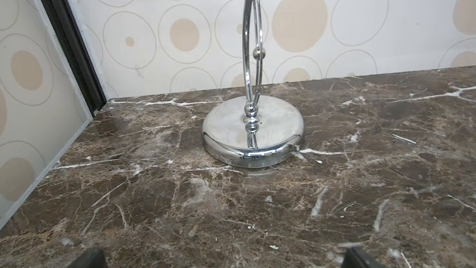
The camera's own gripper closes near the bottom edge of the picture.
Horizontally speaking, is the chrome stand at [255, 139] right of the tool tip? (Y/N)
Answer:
Y.
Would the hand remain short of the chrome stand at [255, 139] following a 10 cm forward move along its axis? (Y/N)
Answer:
Y.
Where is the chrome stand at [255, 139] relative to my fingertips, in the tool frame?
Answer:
4.1 cm to the right, then 6.5 cm down, then 19.9 cm forward.
